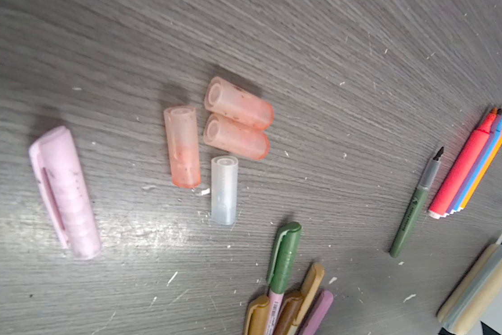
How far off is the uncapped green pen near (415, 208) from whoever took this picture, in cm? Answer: 32.1 cm
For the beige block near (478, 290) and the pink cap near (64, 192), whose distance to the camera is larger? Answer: the beige block
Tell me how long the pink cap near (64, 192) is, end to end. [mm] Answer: 57 mm
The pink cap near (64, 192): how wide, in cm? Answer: 2.1 cm
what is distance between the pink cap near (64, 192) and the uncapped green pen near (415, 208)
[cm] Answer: 33.1 cm
